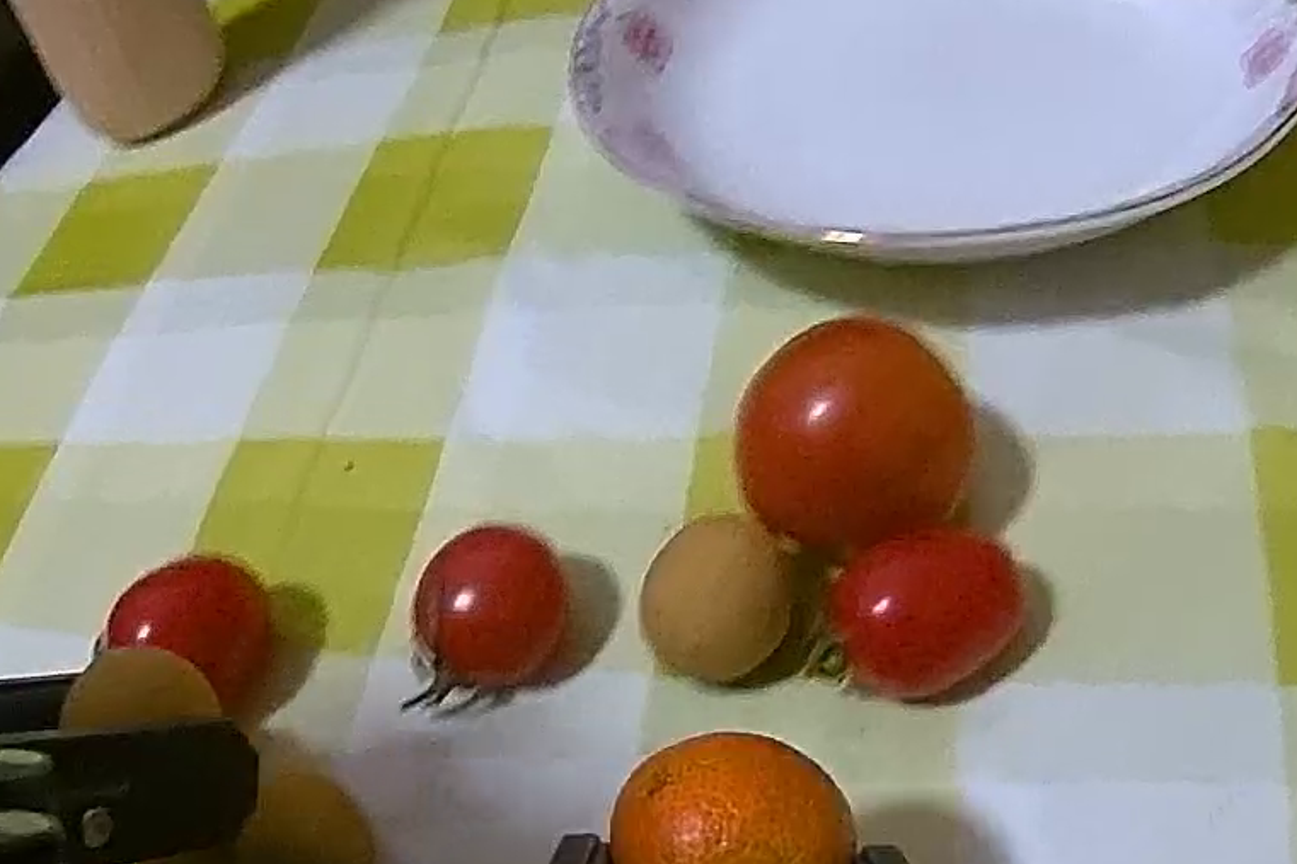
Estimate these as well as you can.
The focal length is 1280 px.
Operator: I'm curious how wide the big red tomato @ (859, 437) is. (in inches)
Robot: 1.7
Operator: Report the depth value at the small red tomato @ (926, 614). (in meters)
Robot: 0.208
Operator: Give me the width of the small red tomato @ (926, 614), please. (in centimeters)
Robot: 3.3
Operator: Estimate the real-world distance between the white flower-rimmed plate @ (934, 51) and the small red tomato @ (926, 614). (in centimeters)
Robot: 18.3
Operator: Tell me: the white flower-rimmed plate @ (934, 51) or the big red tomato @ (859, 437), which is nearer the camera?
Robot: big red tomato
